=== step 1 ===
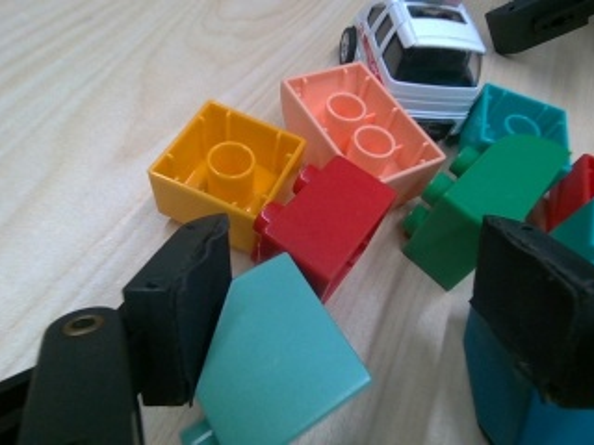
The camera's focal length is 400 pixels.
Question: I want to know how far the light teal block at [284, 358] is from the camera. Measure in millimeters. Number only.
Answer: 68

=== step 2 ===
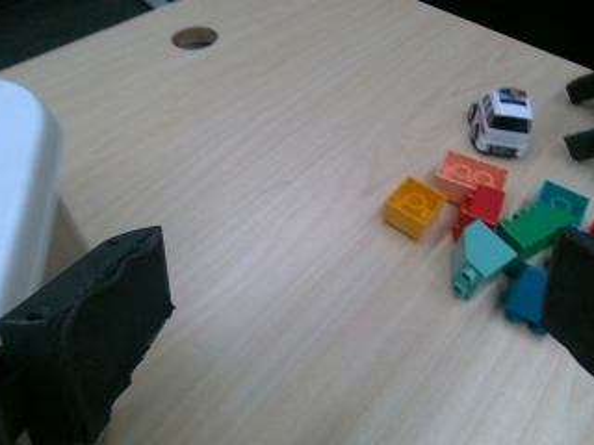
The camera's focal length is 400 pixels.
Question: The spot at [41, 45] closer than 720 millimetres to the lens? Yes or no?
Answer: No.

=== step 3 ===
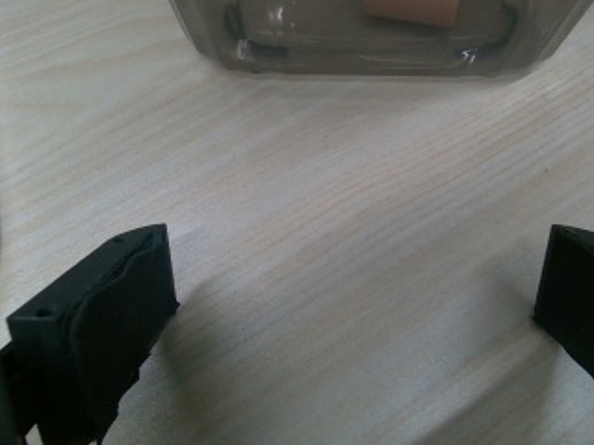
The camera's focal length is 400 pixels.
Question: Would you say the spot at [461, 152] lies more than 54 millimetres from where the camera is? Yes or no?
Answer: Yes.

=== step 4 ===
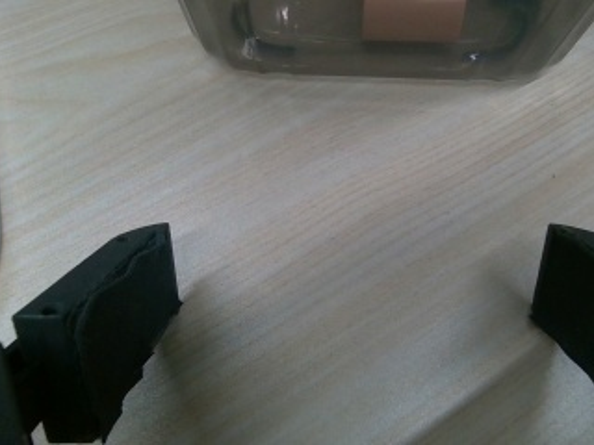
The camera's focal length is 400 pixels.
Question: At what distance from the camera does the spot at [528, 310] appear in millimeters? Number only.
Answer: 99

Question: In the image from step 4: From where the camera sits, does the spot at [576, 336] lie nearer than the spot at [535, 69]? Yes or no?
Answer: Yes.

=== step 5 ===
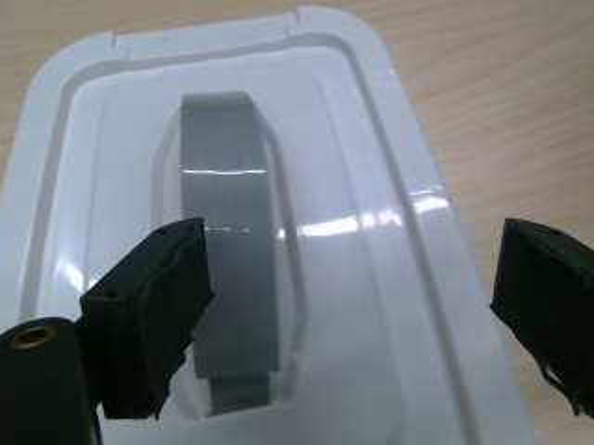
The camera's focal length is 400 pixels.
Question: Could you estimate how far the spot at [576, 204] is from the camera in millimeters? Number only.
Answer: 158

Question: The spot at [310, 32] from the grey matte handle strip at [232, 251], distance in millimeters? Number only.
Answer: 143

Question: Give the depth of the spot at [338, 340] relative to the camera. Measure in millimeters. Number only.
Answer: 135

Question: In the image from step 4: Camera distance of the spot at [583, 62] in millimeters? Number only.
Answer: 133

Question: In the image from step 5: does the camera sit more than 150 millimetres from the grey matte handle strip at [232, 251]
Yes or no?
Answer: No.

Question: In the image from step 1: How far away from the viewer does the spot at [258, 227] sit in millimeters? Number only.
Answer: 92

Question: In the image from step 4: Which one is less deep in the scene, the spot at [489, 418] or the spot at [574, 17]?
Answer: spot at [489, 418]

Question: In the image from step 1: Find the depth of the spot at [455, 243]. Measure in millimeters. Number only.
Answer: 109

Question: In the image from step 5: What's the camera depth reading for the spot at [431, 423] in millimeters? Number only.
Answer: 122

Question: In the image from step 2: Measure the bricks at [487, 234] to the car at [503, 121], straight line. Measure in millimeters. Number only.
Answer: 118

